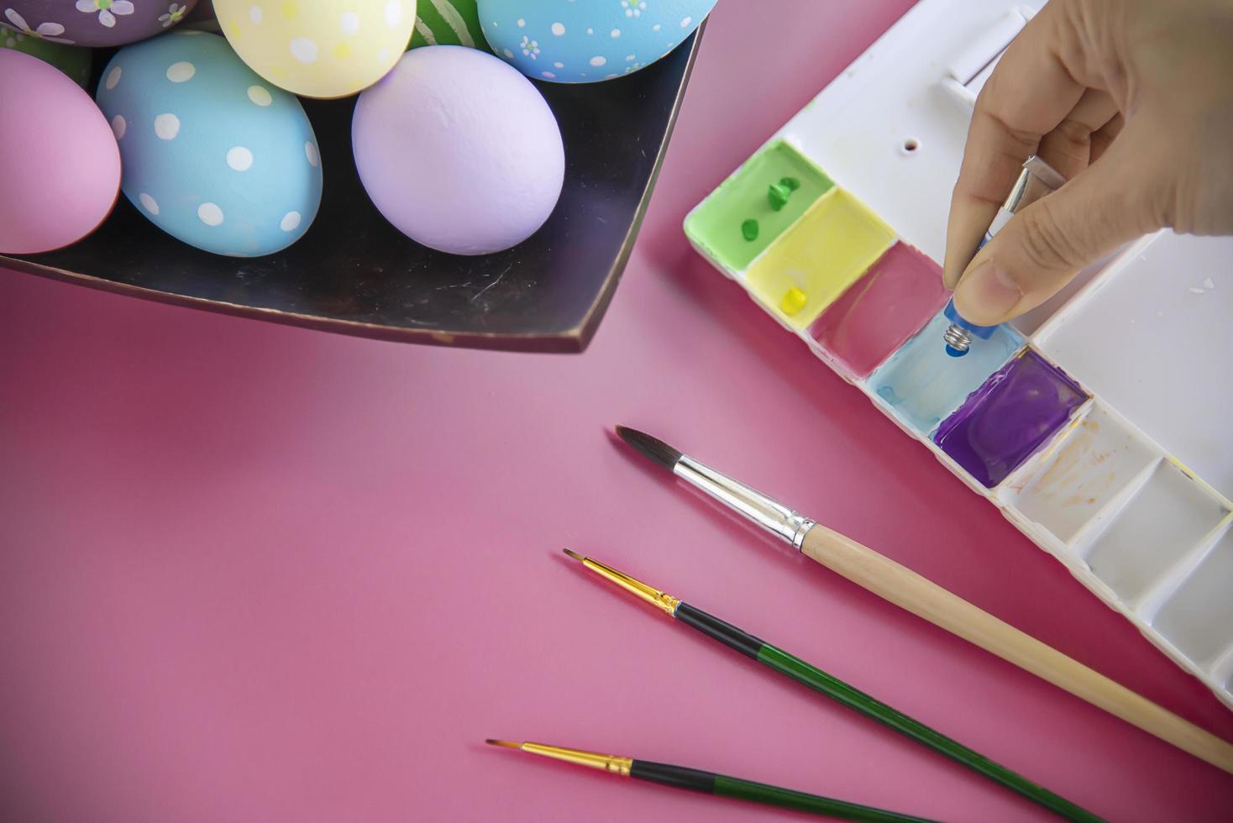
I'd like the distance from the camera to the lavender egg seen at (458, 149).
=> Approximately 28.2 centimeters
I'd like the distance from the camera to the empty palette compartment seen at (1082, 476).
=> Approximately 32.9 centimeters
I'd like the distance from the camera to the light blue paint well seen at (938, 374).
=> Approximately 33.9 centimeters
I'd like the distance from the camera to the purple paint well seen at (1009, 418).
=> Approximately 33.2 centimeters
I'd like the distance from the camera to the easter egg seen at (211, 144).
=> Approximately 28.1 centimeters
